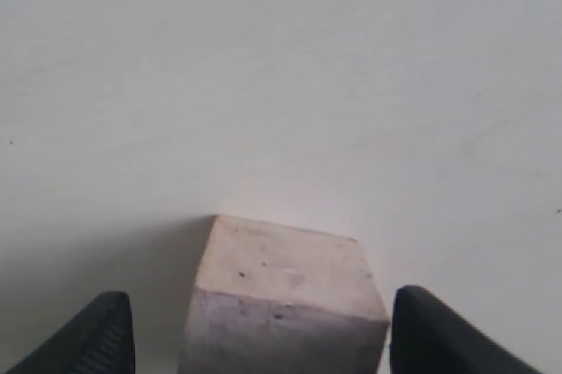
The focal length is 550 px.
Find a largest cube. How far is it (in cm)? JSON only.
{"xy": [287, 326], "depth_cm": 10.5}
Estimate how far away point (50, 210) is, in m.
0.148
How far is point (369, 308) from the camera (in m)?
0.108
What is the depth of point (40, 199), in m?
0.147
